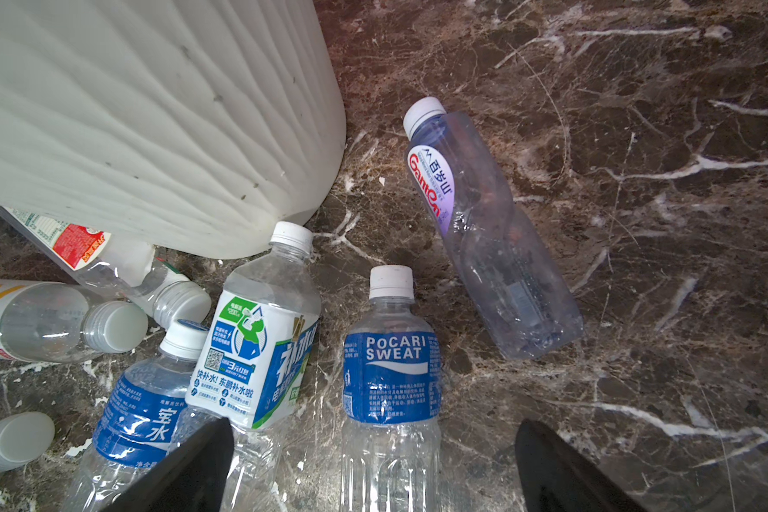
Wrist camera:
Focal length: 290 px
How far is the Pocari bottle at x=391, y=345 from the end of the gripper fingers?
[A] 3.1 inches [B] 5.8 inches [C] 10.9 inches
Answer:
[A] 3.1 inches
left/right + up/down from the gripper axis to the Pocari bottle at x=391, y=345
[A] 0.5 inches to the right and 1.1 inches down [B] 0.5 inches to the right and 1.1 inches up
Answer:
[A] 0.5 inches to the right and 1.1 inches down
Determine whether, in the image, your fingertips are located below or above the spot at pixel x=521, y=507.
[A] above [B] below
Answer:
[A] above
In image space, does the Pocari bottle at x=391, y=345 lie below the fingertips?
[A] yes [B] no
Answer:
[B] no
